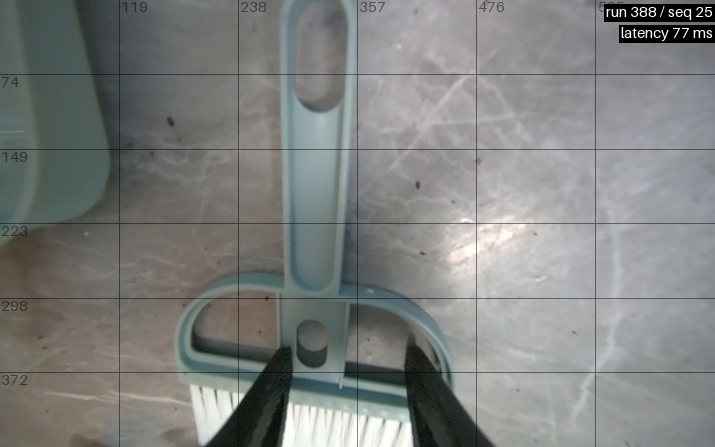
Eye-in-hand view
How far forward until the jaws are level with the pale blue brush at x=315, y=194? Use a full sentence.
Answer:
In the gripper's forward direction, the gap from the tips to the pale blue brush at x=315, y=194 measures 1.2 centimeters.
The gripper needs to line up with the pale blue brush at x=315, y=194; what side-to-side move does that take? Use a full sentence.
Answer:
The side offset from the fingertips to the pale blue brush at x=315, y=194 works out to 1.0 centimeters left.
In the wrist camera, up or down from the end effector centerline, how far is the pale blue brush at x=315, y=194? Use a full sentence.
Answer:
Aligning the fingers with the pale blue brush at x=315, y=194, as seen in the wrist camera, takes a vertical move of 5.9 centimeters up.
